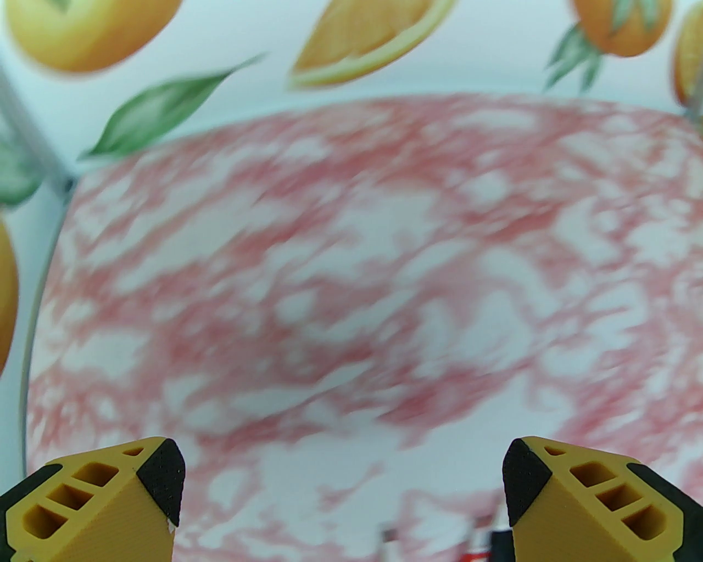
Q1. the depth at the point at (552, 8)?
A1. Around 31cm.

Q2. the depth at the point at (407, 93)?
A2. Around 42cm.

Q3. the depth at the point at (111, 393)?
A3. Around 26cm.

